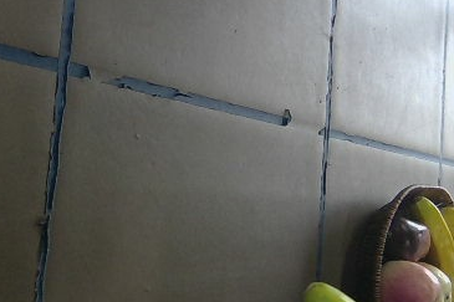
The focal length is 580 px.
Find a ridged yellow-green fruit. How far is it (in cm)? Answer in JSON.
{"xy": [443, 256], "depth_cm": 78.6}
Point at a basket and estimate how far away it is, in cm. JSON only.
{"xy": [377, 229], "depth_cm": 71.9}
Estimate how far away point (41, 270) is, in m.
0.400
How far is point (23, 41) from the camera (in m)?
0.390
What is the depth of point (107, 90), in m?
0.444
